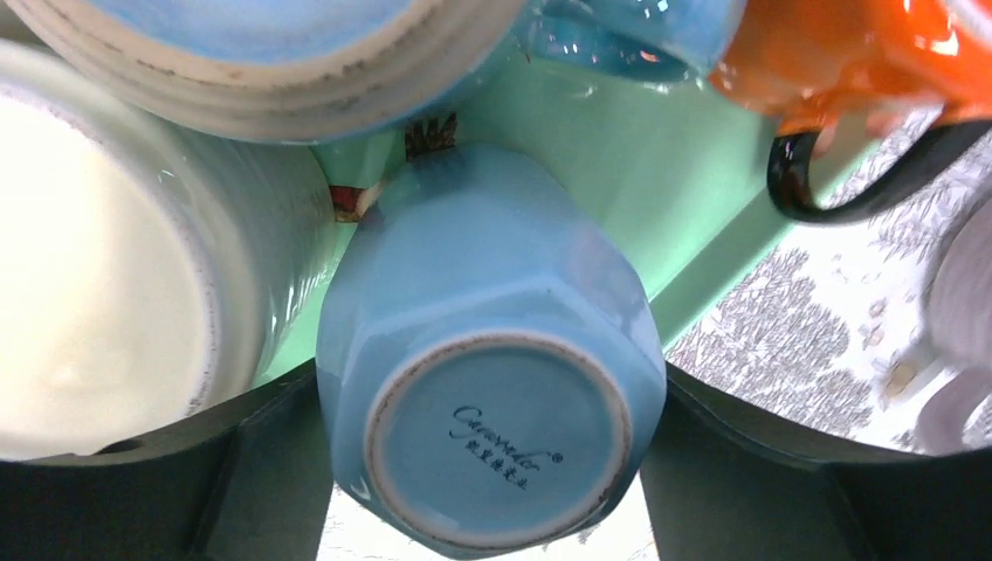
required lateral move for the light blue mug seen at <267, 70>	left
